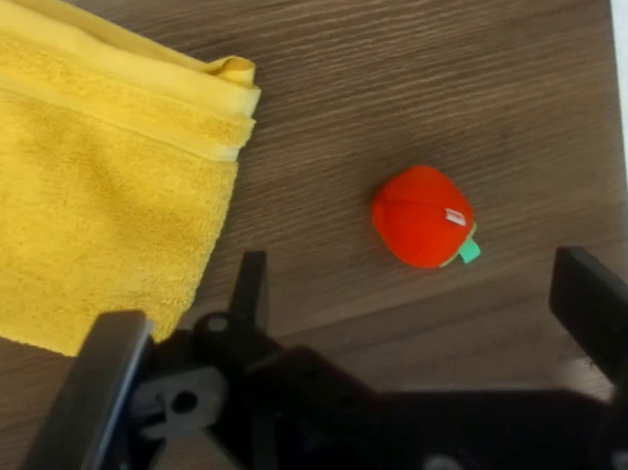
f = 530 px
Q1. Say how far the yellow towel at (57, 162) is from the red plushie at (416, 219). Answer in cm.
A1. 18.8

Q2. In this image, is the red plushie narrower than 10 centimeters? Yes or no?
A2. Yes.

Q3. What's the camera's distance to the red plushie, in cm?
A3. 27.6

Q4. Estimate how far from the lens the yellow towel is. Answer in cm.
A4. 27.1

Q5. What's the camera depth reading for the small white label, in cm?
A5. 27.2

